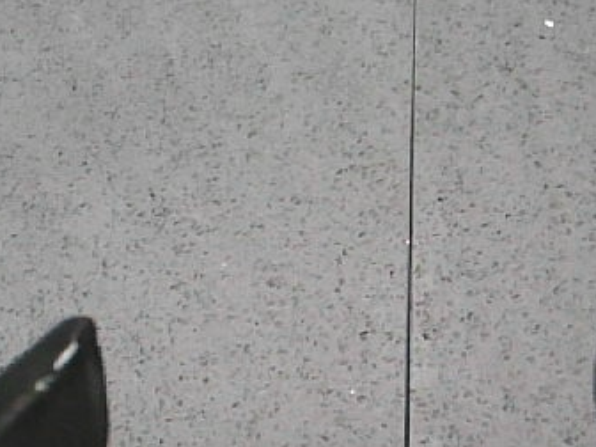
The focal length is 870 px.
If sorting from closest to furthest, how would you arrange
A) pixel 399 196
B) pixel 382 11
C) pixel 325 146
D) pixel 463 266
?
1. pixel 463 266
2. pixel 399 196
3. pixel 325 146
4. pixel 382 11

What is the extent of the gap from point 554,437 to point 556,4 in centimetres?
20.3

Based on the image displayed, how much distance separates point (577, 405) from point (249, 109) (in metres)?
0.198

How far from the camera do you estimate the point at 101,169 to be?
41.3 centimetres

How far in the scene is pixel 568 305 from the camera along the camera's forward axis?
32.0 cm

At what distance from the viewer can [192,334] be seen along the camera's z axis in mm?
354

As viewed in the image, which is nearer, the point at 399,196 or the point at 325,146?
the point at 399,196

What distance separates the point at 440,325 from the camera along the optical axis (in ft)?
1.080

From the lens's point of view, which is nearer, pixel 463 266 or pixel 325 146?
pixel 463 266

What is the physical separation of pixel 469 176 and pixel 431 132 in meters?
0.029

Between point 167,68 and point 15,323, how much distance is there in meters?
0.143

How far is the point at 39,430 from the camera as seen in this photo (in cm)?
9.4

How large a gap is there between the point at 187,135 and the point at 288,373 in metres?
0.133

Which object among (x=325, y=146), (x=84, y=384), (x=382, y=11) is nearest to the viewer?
(x=84, y=384)

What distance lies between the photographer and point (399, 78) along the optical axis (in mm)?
398

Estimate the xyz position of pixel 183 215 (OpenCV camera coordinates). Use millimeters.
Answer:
(-50, -4, 387)

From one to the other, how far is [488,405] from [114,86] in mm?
245

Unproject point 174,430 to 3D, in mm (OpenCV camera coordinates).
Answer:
(-45, 75, 335)

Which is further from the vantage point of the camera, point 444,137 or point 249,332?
point 444,137

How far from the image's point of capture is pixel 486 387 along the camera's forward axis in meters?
0.313

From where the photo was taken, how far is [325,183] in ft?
1.236

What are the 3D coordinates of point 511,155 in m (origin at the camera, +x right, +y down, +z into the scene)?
(0.089, -0.028, 0.360)

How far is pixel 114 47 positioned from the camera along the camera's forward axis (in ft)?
1.501
